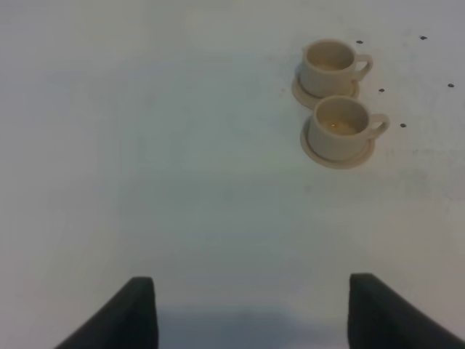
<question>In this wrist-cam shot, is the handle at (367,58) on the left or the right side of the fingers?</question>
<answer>right</answer>
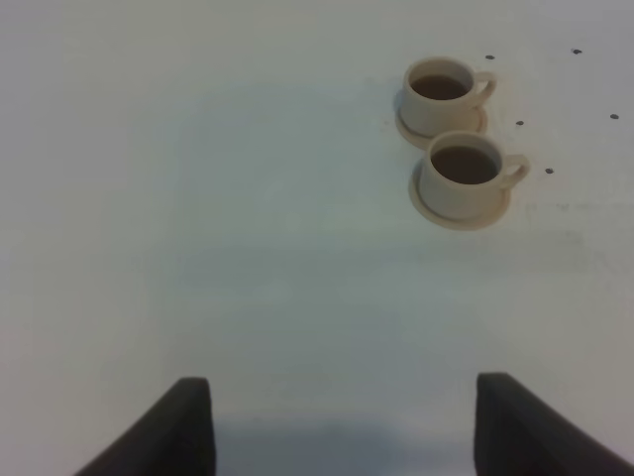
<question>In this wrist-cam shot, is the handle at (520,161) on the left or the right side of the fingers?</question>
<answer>right</answer>
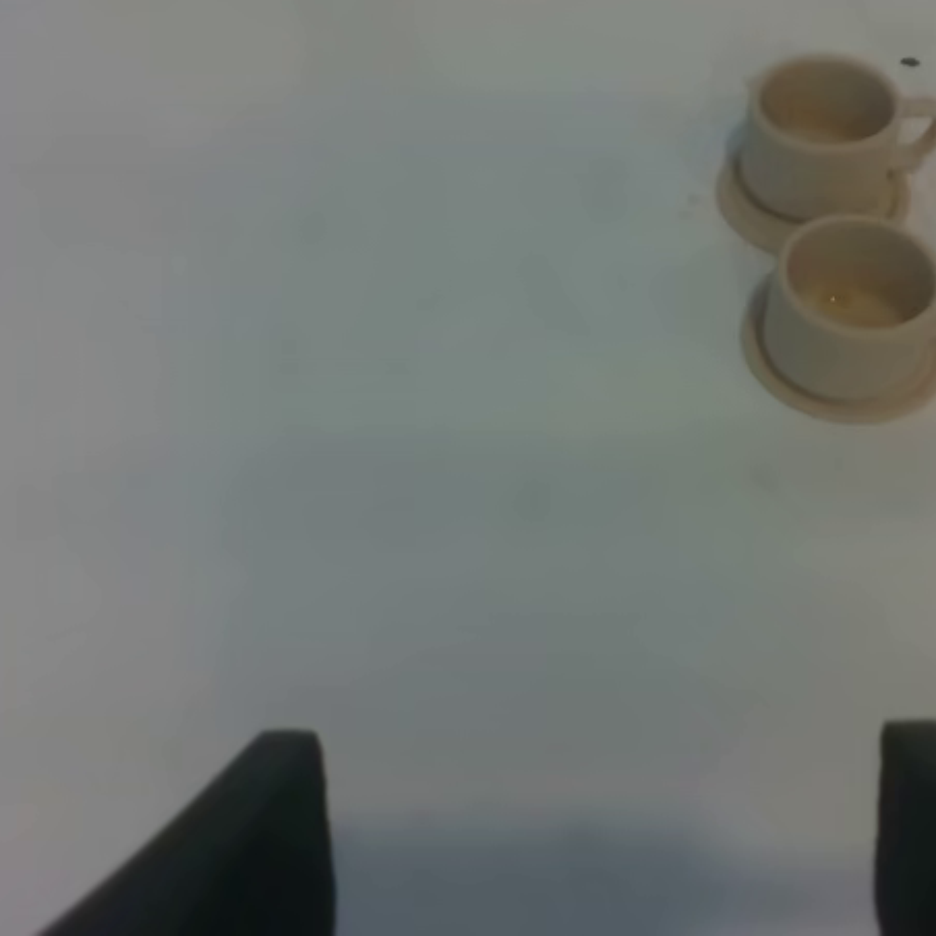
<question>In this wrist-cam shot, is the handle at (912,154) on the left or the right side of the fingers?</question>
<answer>right</answer>
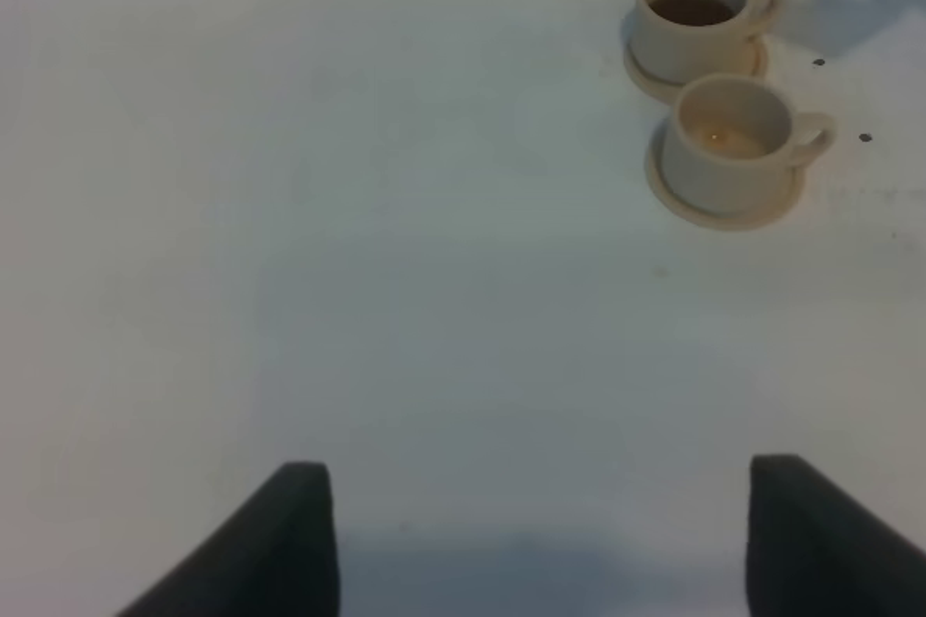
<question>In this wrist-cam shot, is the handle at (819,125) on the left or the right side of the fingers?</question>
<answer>right</answer>
